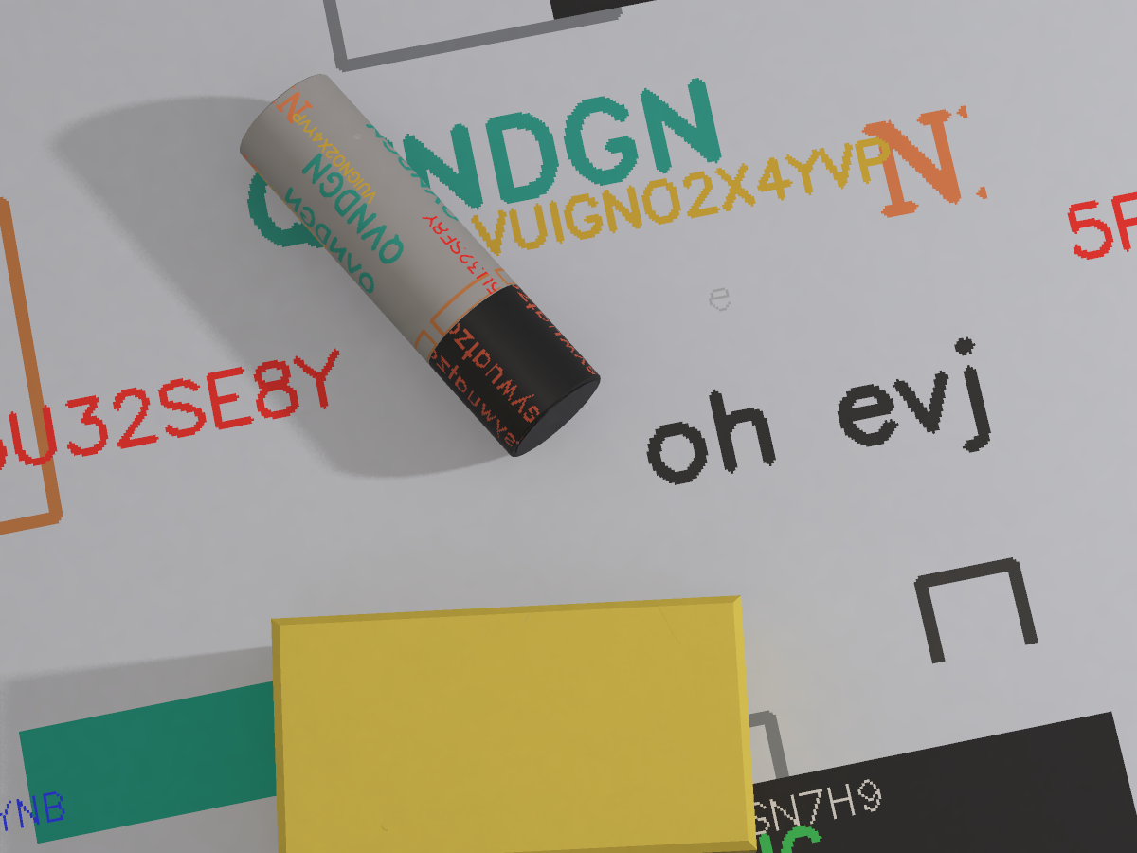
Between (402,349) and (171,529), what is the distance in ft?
0.15

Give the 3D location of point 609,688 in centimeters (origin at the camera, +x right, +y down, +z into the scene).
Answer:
(0.6, 3.8, 51.8)

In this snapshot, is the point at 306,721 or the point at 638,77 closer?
the point at 306,721

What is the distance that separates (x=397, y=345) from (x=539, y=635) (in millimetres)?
59

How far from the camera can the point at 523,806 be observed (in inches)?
20.22

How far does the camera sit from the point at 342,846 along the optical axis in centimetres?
51.2

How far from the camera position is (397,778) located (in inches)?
20.26

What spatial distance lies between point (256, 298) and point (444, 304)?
0.117ft

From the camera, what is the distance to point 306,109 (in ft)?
1.78

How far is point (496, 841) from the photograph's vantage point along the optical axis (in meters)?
0.51

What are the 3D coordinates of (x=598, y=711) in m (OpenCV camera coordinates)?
(0.004, 0.042, 0.517)

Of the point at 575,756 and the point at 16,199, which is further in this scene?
the point at 16,199

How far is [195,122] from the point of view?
1.845 feet

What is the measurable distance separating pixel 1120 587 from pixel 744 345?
69mm

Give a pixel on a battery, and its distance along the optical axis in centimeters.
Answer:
[419,264], 53.8 centimeters

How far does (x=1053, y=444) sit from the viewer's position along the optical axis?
0.55 metres

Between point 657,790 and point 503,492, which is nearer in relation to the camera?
point 657,790

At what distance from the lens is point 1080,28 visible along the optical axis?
0.57 m
